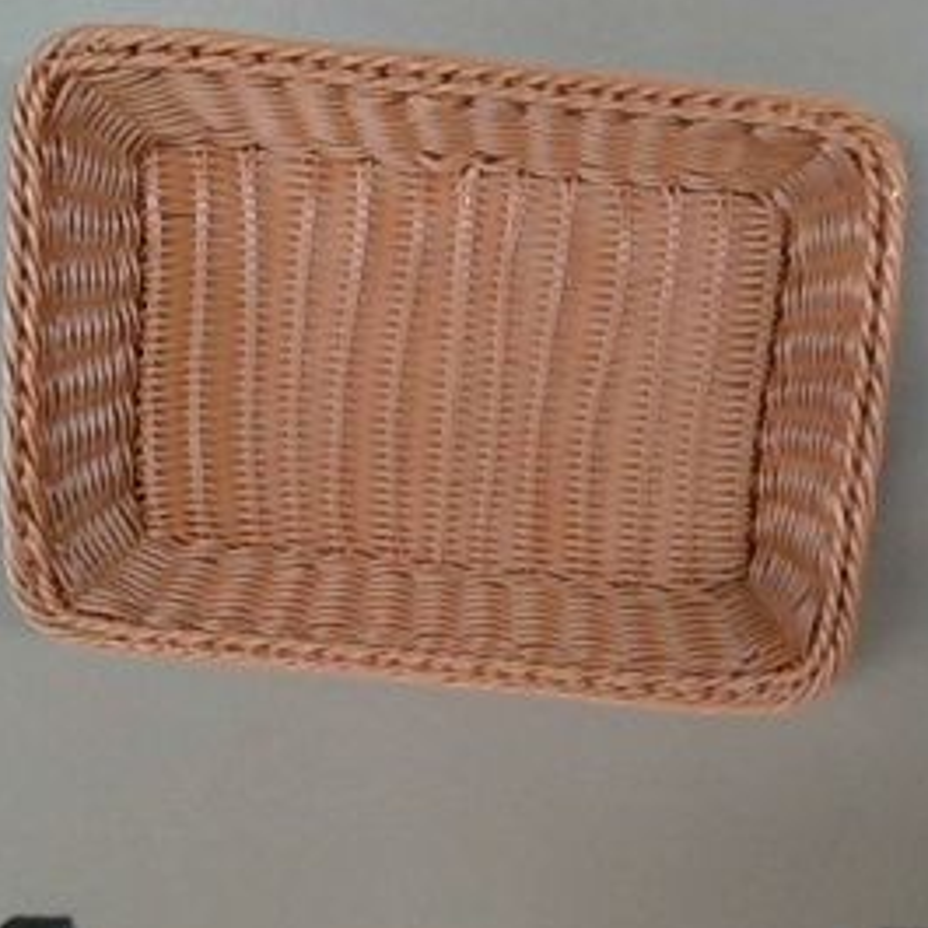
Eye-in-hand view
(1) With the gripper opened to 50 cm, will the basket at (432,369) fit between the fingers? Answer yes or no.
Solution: Yes
